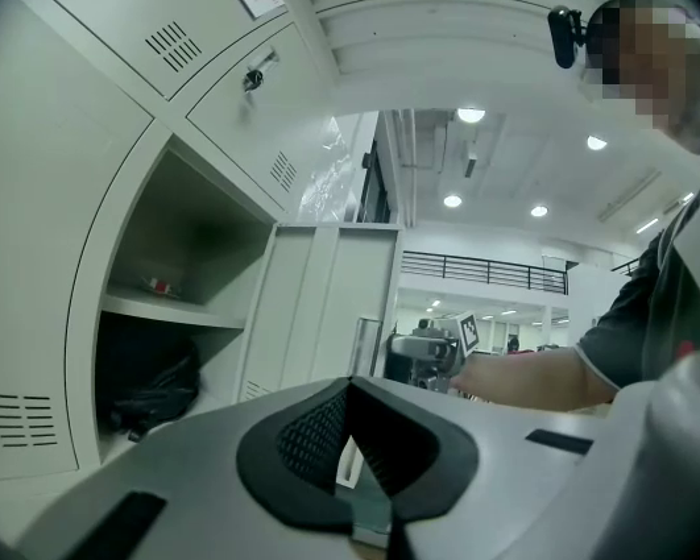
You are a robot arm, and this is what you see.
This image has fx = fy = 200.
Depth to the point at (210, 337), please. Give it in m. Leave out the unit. 0.410
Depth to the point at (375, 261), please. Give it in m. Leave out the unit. 0.319
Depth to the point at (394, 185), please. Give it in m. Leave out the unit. 4.838
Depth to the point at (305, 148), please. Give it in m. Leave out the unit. 0.422
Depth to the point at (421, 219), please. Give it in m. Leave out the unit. 6.674
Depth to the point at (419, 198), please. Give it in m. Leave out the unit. 5.802
